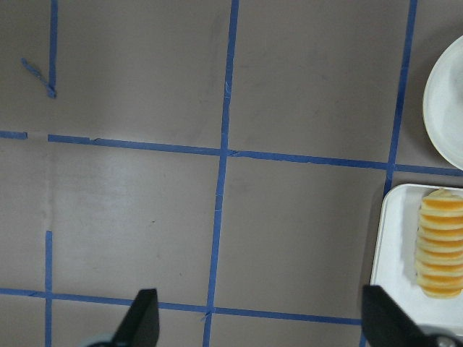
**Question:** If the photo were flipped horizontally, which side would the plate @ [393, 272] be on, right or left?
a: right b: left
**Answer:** b

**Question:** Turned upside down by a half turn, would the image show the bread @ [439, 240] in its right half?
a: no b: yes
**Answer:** a

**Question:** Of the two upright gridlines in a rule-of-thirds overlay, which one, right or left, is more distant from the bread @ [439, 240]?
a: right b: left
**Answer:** b

